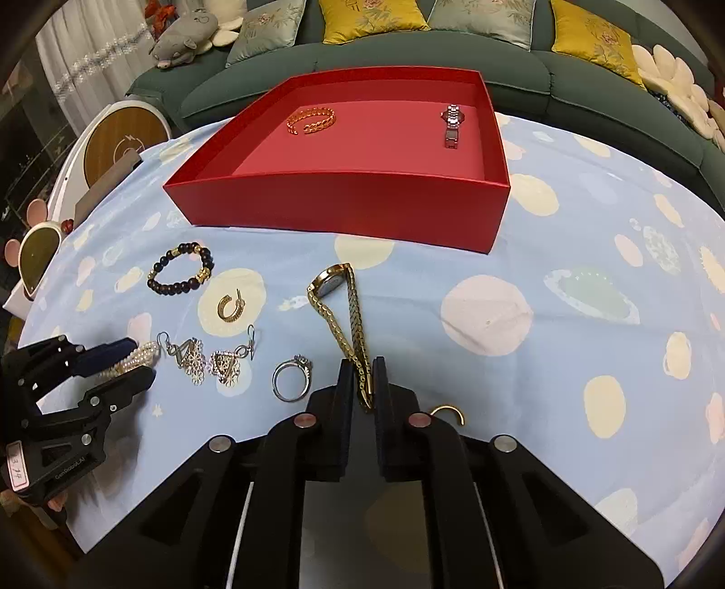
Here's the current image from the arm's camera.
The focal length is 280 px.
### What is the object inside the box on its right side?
A silver wristwatch

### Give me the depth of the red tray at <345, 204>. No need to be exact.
Looks like 15cm.

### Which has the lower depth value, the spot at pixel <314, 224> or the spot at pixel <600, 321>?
The spot at pixel <600, 321>, I think.

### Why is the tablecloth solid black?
It isn't; it's light blue with pale spots and shapes.

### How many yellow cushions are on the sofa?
There are two yellow cushions on the sofa.

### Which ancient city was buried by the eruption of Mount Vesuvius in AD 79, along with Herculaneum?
Pompeii

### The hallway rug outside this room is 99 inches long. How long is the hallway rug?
99 inches

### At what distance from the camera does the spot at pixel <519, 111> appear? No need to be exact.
Estimated at 59cm.

